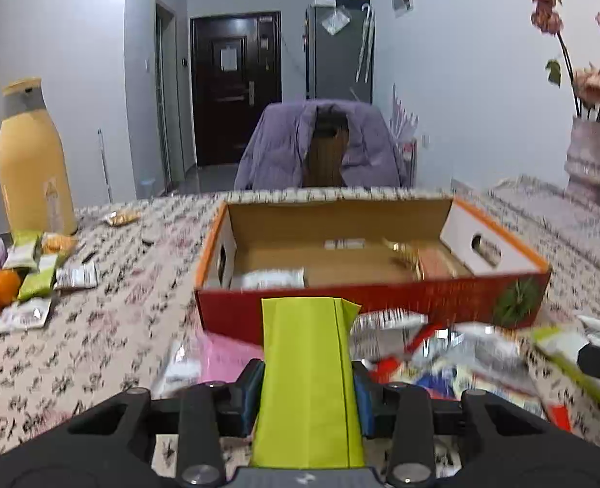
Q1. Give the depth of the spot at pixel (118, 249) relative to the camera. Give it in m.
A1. The spot at pixel (118, 249) sits about 0.52 m away.

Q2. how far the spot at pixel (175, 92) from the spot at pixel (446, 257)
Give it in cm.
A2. The distance is about 408 cm.

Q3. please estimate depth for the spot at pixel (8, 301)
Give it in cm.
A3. 35 cm.

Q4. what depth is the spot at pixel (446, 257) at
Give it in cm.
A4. The depth is 47 cm.

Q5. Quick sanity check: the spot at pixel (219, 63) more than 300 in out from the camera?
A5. No

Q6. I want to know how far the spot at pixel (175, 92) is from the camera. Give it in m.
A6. Depth: 3.75 m.

